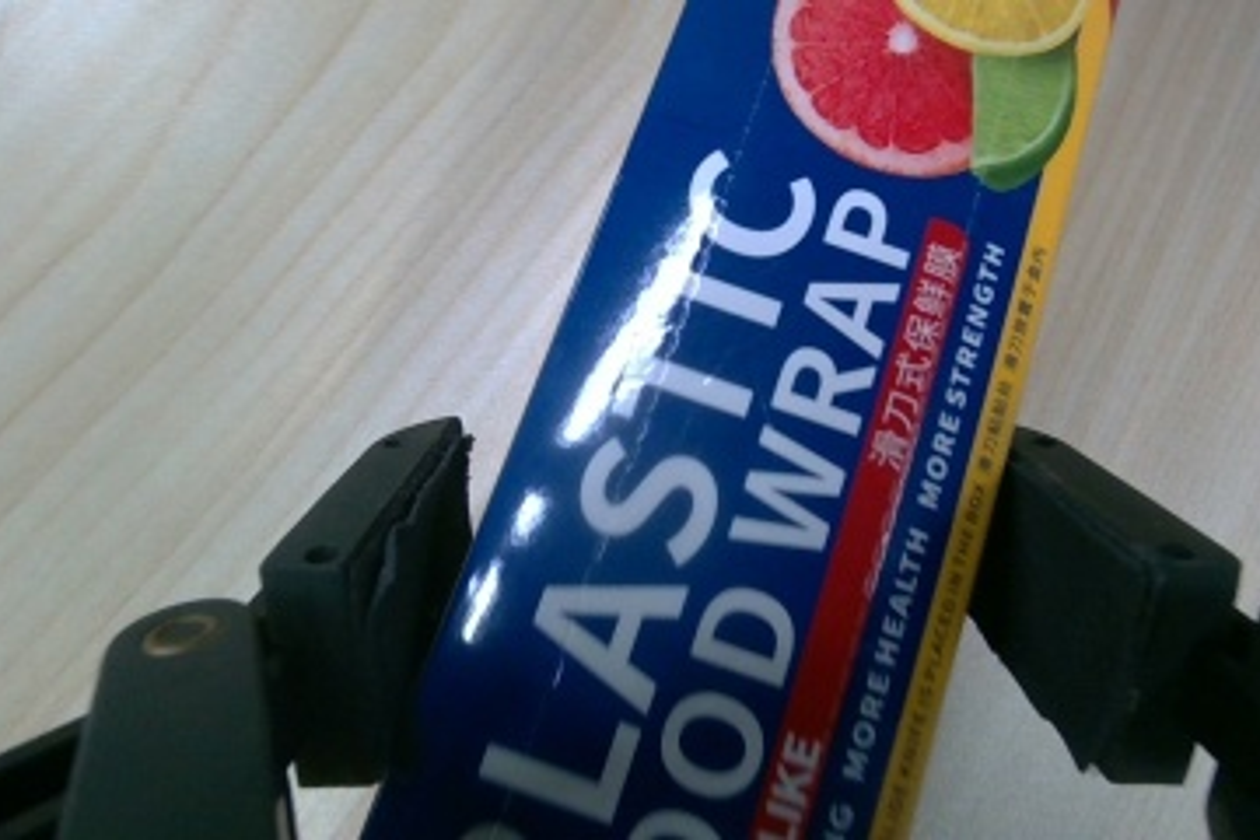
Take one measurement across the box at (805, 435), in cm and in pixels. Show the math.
True size ≈ 4.7 cm
Edges: (543, 367), (997, 486)
Size in the image = √((997 - 543)² + (486 - 367)²) = 469 px
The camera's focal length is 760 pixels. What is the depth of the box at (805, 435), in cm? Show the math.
Distance = focal length × true size / size in the image = 760 × 4.7 / 469 = 7.6 cm
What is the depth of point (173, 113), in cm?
13.9
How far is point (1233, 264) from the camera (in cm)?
15.1
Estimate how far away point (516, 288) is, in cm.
13.9
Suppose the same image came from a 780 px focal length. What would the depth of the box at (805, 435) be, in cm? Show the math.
Distance = focal length × true size / size in the image = 780 × 4.7 / 469 = 7.8 cm
